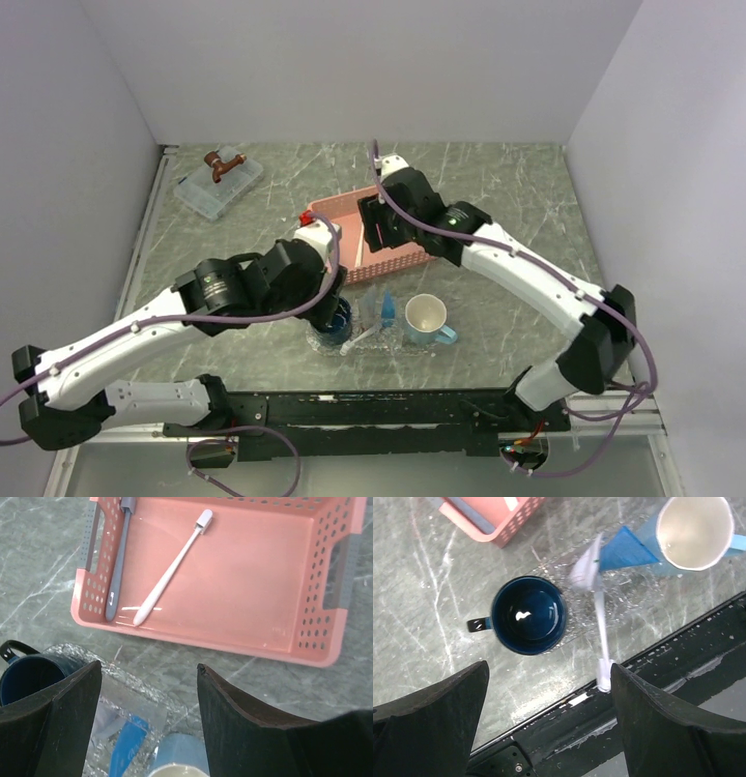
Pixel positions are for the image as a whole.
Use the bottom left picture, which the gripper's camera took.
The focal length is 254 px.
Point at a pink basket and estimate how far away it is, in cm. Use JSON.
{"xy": [325, 645], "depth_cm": 27.1}
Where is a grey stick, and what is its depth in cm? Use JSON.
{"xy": [118, 562], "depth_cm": 36.4}
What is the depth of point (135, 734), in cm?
26.3
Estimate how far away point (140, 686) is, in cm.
36.6
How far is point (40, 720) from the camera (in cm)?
7.4
